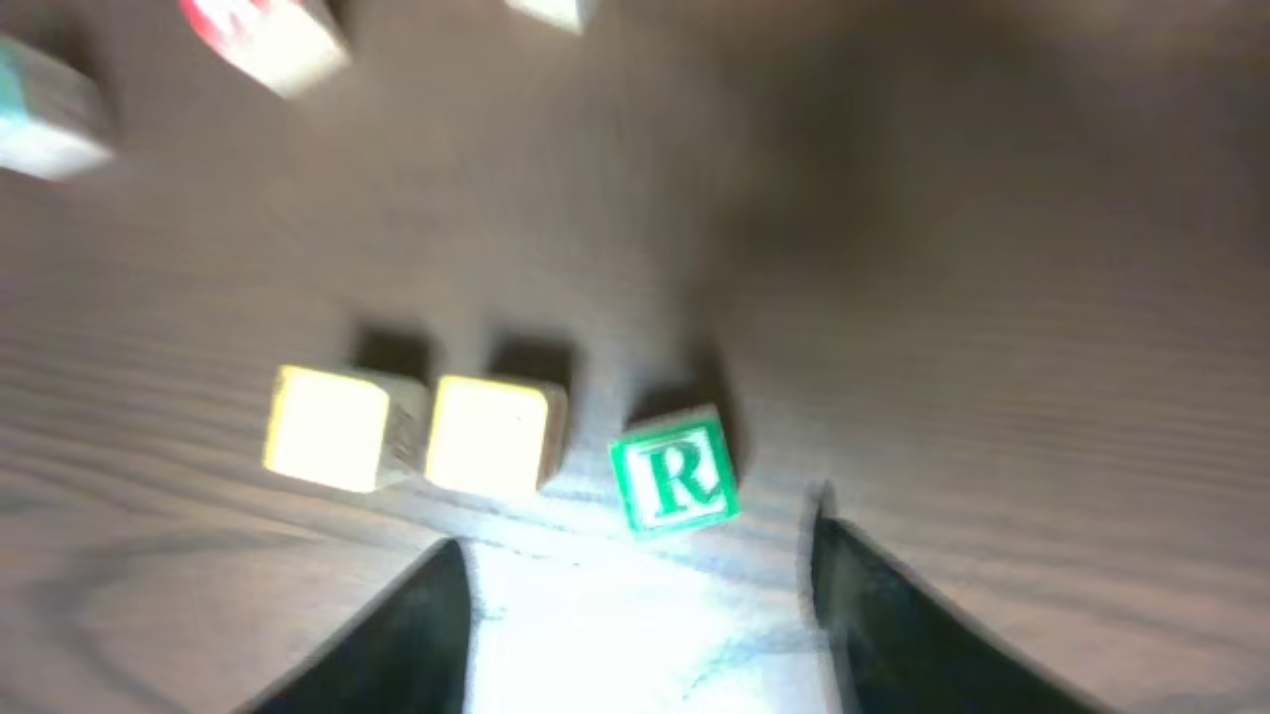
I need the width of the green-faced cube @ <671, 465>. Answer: 3 cm
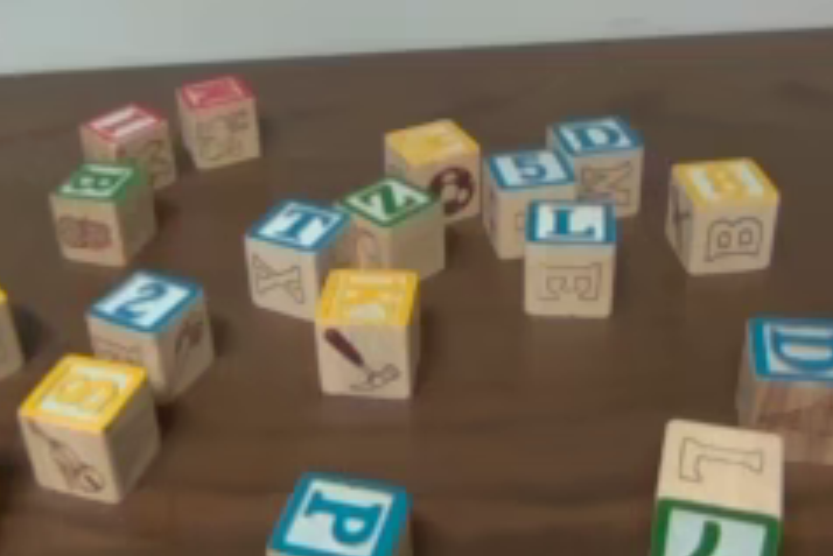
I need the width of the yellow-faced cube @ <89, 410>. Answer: 4 cm
